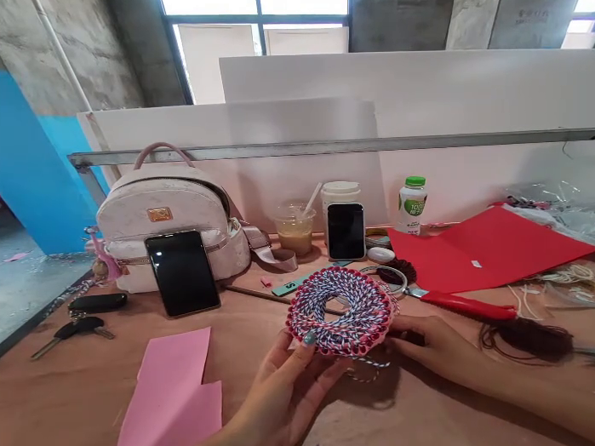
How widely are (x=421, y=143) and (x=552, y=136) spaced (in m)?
0.345

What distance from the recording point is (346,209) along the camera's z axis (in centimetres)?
77.8

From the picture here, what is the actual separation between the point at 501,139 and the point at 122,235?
0.809 meters

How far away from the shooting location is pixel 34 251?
267.2cm

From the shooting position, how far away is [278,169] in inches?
24.33

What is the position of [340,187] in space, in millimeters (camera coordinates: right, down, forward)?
(87, -96, 528)

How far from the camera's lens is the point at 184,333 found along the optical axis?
0.397 metres

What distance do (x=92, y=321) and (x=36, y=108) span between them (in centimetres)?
194.7

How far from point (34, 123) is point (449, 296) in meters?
2.312

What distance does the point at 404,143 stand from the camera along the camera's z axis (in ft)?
1.723

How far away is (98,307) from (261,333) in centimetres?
28.6

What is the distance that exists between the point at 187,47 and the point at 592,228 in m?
3.854

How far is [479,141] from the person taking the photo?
1.866ft

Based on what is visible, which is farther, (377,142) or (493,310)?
(377,142)

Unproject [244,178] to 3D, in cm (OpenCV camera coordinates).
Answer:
(-12.2, -13.9, 63.0)

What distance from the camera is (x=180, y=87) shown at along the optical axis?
10.436ft

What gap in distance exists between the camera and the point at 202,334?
0.392 metres

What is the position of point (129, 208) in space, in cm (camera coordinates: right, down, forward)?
(-24.5, -3.0, 40.6)

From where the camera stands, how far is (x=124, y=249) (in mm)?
421
